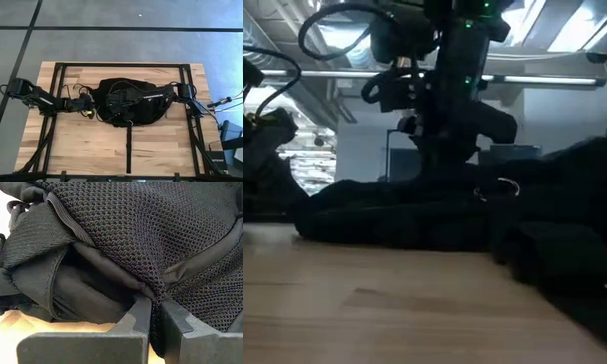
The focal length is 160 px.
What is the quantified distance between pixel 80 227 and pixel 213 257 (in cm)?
9.5

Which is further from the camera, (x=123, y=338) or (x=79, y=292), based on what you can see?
(x=79, y=292)

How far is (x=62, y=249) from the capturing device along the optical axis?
102 millimetres

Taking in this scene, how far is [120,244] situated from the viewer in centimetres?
9.1

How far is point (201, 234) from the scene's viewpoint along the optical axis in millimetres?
115

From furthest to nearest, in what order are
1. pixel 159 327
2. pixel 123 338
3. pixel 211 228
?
pixel 211 228
pixel 159 327
pixel 123 338

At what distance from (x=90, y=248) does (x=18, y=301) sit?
7.1 cm

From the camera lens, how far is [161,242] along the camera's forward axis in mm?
110

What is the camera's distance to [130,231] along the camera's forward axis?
9.3 cm

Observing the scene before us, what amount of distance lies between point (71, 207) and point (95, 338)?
8.2cm

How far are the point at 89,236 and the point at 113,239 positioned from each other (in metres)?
0.014

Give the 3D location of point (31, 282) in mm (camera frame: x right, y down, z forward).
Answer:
(-54, 6, 105)

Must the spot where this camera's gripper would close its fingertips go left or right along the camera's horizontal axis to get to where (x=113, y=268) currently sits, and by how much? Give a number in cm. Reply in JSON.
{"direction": "left", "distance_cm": 2.6}

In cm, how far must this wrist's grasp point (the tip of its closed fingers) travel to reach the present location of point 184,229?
5.6

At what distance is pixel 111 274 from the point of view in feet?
0.312

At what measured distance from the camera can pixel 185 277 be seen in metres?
0.113

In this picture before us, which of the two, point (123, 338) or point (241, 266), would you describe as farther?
point (241, 266)

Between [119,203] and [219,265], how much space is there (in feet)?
0.286

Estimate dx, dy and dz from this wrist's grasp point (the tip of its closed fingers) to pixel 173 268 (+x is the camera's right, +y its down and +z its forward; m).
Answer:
(0.015, -0.024, 0.003)

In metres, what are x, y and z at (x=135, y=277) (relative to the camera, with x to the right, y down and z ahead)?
(0.008, 0.002, 0.094)

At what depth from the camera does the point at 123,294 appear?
0.104 metres

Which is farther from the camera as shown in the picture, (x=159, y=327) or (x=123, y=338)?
(x=159, y=327)

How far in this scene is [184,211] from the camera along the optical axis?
11.5 cm

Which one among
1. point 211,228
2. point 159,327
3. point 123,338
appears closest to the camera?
point 123,338

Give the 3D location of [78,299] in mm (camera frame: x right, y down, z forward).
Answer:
(-26, 16, 105)
